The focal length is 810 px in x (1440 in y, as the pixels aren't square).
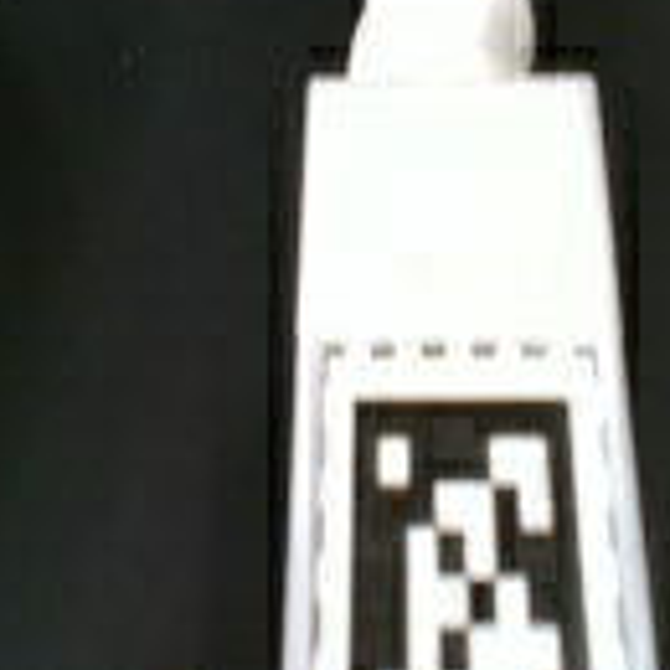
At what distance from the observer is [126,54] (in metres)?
0.139

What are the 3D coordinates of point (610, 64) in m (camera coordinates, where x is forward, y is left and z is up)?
(0.122, -0.042, 0.023)

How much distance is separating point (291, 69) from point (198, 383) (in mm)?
35

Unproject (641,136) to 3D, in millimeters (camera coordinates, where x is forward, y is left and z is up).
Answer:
(117, -45, 16)

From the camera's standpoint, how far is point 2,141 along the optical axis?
13.6 centimetres

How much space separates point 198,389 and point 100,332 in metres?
0.017

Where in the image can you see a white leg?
[471,327]

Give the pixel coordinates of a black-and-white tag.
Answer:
[471, 559]

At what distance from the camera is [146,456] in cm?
11.3

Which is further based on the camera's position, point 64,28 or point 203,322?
point 64,28

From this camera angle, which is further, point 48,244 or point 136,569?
point 48,244

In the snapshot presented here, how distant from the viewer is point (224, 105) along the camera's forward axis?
0.432 ft

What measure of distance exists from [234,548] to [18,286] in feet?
0.144

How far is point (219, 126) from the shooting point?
0.428 ft

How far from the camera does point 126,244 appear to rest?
12.5cm

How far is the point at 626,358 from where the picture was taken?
10.6 centimetres

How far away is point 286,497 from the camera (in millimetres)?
107
